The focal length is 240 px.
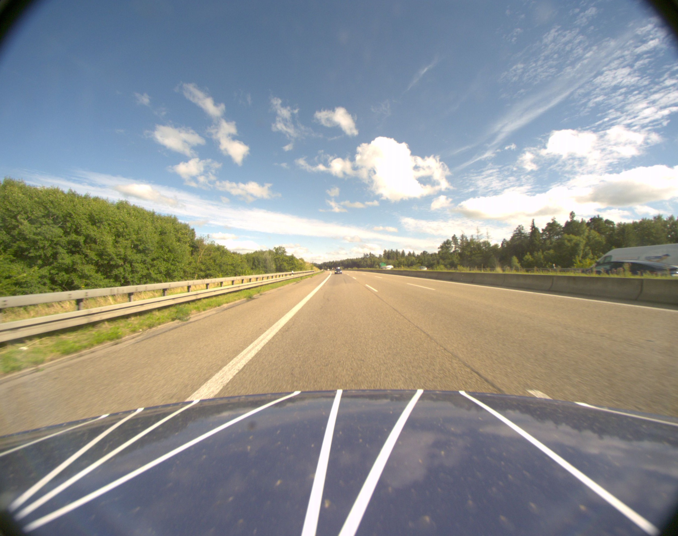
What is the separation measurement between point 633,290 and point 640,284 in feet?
1.06

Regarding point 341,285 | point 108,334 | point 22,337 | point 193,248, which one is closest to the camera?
point 22,337

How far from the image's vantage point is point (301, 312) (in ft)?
29.1

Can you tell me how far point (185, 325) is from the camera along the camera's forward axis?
7645mm

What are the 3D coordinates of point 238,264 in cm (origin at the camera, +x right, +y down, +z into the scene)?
(-1920, -108, 4473)

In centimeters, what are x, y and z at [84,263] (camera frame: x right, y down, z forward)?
(-2211, -60, 2054)

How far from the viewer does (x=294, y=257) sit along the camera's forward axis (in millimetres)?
63993

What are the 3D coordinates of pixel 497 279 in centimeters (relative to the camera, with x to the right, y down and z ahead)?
(1077, 57, 1634)

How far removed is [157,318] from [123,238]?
22264mm

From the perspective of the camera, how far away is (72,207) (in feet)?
67.3

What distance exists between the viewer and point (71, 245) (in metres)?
20.8

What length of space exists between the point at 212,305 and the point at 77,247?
21528 mm

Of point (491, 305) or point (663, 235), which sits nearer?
point (491, 305)

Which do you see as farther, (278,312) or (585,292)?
(585,292)

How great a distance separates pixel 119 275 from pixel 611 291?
32890 millimetres

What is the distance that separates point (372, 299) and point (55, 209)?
27228mm

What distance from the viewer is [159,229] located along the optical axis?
27.8m

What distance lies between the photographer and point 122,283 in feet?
74.0

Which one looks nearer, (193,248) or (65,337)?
(65,337)

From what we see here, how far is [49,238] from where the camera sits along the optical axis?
18.5 metres

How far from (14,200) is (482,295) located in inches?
1335

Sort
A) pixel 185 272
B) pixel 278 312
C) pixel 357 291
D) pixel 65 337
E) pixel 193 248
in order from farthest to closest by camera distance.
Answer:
pixel 193 248 > pixel 185 272 > pixel 357 291 > pixel 278 312 > pixel 65 337

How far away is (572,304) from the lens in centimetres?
898
